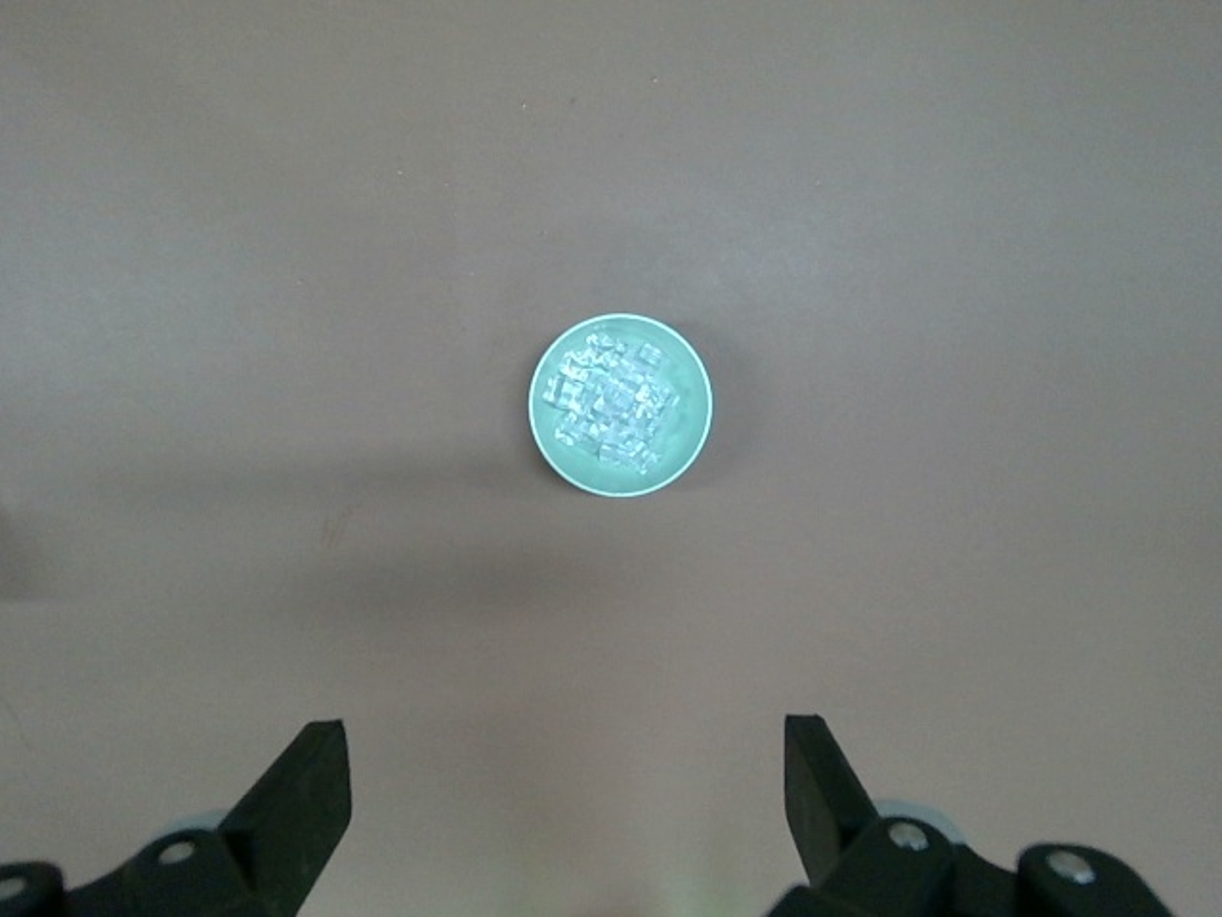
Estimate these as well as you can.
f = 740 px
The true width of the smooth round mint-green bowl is 5.3 inches.
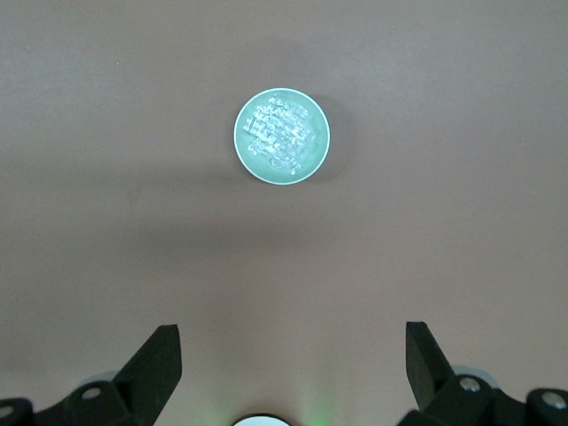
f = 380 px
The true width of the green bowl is 5.3 inches.
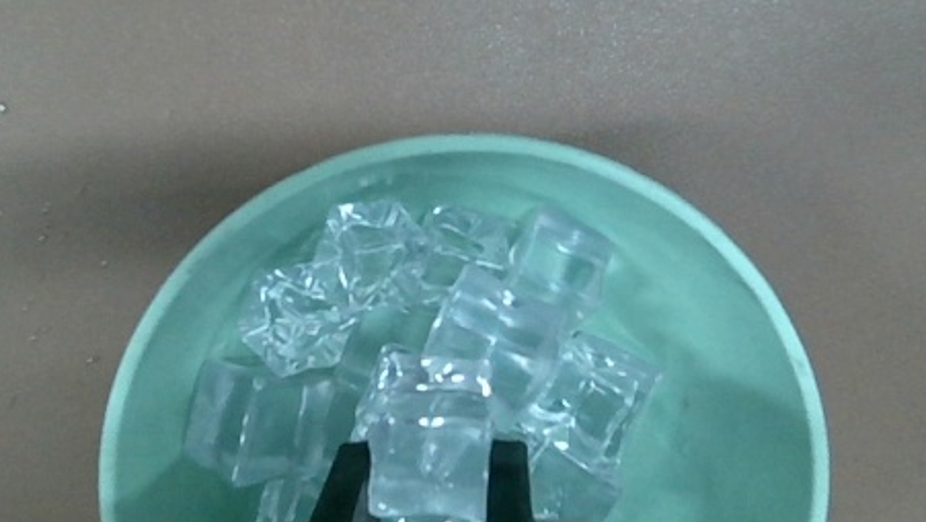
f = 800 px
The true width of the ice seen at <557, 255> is 0.8 inches.
